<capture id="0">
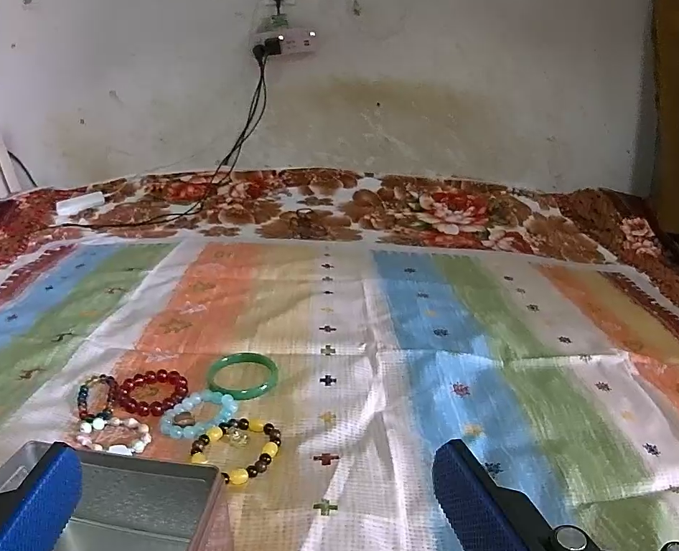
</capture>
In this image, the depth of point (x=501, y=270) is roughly 79.9 centimeters.
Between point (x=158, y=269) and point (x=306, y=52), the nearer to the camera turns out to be point (x=158, y=269).
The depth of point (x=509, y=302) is 65.9 centimeters.
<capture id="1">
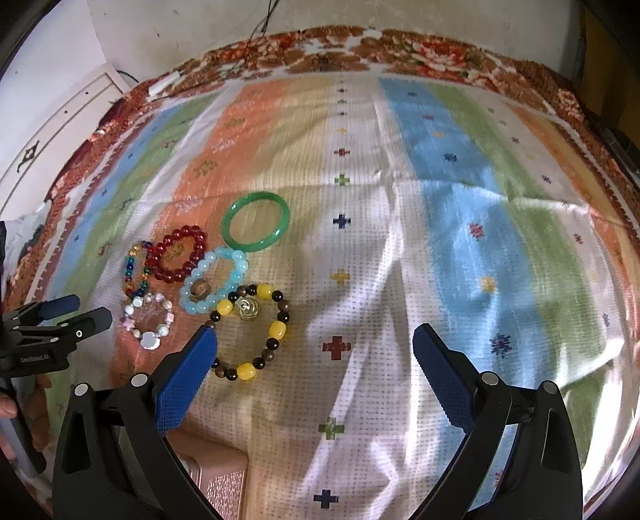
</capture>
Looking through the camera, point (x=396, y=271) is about 19.5 centimeters away.
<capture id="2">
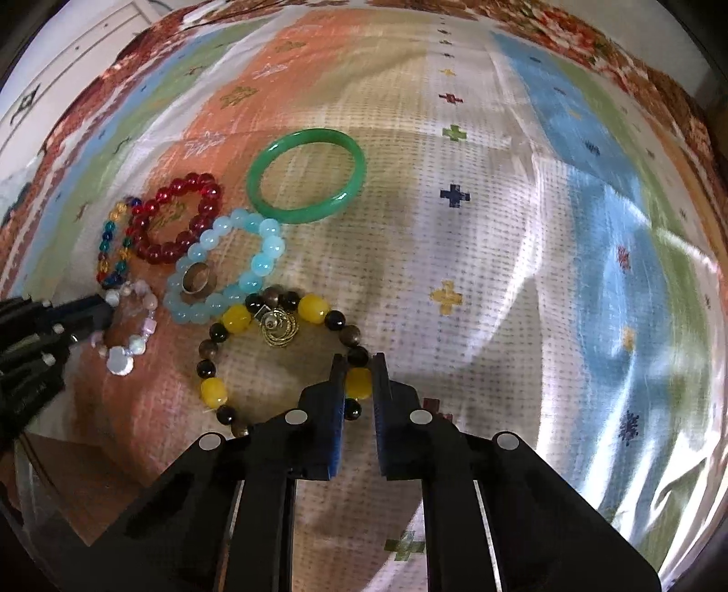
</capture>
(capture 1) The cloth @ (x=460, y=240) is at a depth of 20.3 centimeters.
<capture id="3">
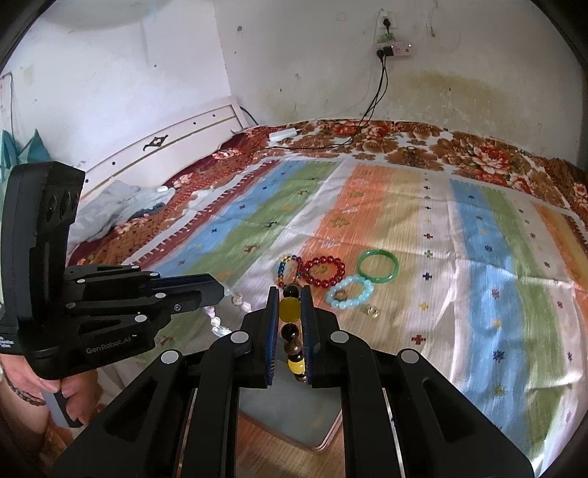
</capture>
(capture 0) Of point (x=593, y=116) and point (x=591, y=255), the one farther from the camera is point (x=593, y=116).
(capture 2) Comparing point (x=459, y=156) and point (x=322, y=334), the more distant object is point (x=459, y=156).
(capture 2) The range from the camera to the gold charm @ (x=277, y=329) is 12.3 centimeters.
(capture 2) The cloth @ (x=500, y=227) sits 13.3 centimeters from the camera.
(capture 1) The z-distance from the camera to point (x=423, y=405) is 13.6 centimeters.
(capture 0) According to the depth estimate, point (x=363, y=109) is 112.3 centimeters from the camera.
